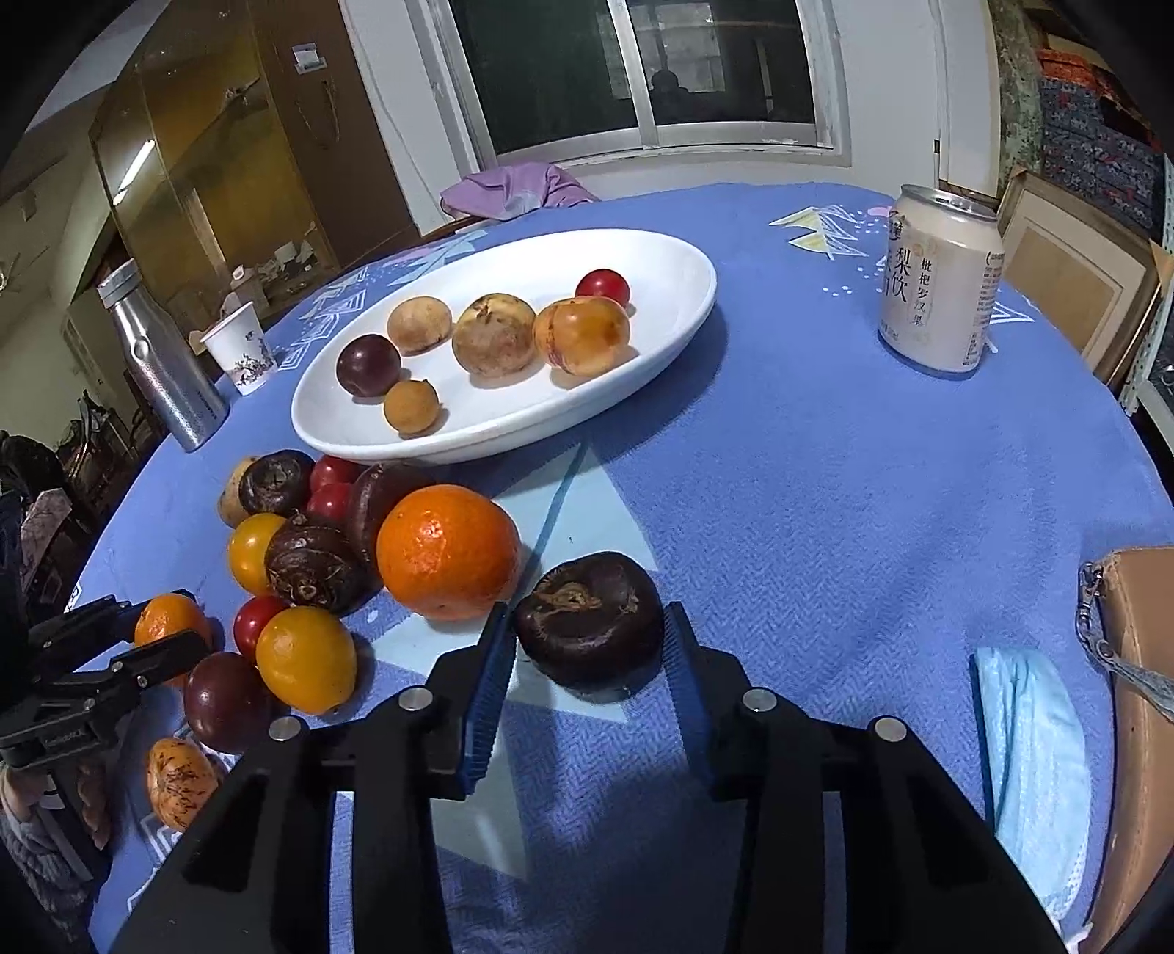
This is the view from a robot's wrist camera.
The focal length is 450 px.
The distance from the camera to the dark purple fruit at pixel x=368, y=362 is 22.7 cm.
The dark wrinkled fruit at pixel x=588, y=624 is approximately 3.7 cm in width.
Out of the dark wrinkled fruit at pixel x=588, y=624 and the white plate, the one further from the camera is the white plate.
